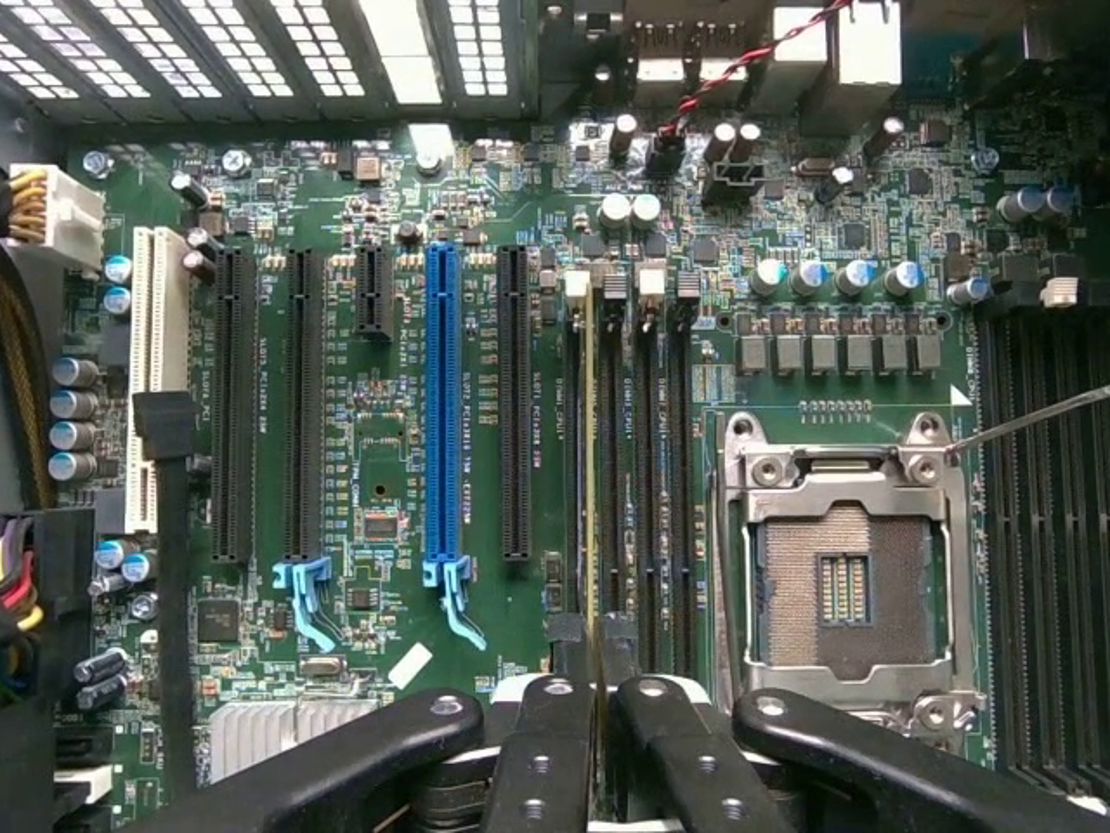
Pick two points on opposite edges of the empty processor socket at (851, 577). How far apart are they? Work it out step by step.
Physical size: about 7.0 cm
Edge pixels: (741, 587), (971, 568)
Apparent size = sqrt((971 - 741)^2 + (587 - 568)^2) = 231 px
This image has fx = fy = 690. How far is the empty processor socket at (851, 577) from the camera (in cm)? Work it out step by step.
Depth = focal length * physical size / apparent size = 690 * 7.0 / 231 = 20.9 cm
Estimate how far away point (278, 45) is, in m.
0.174
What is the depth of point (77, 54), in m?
0.176
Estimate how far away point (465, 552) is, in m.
0.203
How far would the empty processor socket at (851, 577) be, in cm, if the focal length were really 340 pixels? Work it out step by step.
Depth = focal length * physical size / apparent size = 340 * 7.0 / 231 = 10.3 cm
